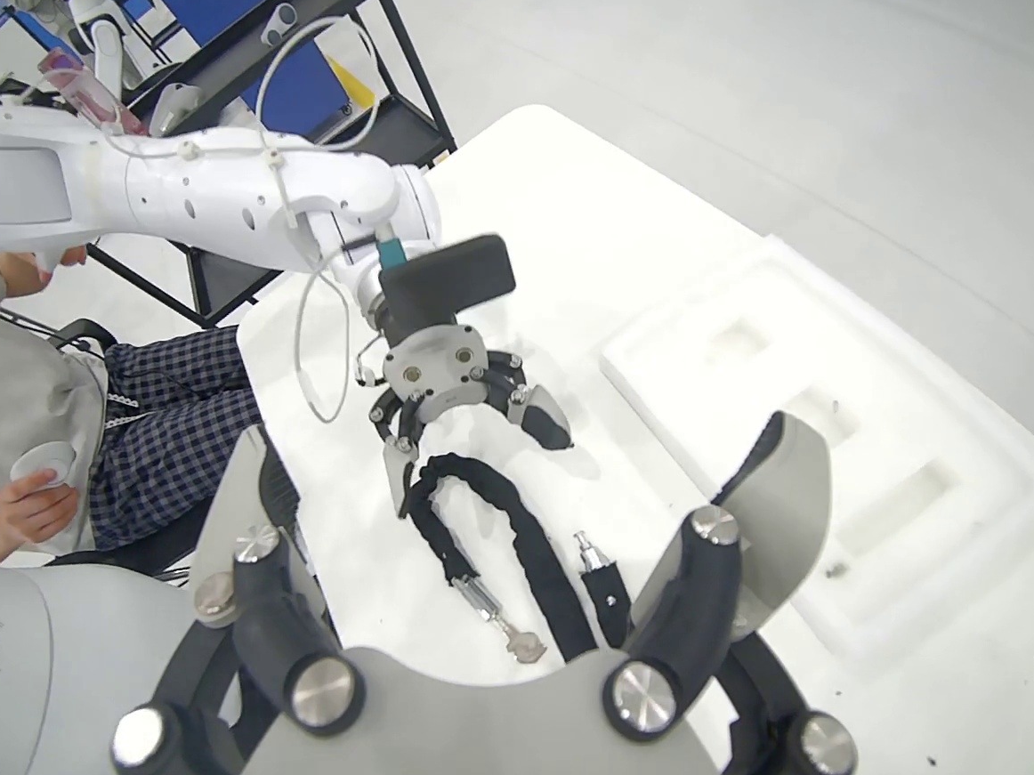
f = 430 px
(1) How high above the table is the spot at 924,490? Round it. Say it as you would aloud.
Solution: three centimetres
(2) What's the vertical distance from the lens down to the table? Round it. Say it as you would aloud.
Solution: forty-one centimetres
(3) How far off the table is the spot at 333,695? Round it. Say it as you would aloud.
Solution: thirty-five centimetres
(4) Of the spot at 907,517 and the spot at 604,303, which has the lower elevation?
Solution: the spot at 604,303
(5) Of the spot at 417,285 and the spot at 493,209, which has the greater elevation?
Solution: the spot at 417,285
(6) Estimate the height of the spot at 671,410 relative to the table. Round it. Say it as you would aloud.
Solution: three centimetres
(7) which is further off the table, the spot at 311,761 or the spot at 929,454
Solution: the spot at 311,761
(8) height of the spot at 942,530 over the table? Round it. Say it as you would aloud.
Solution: three centimetres
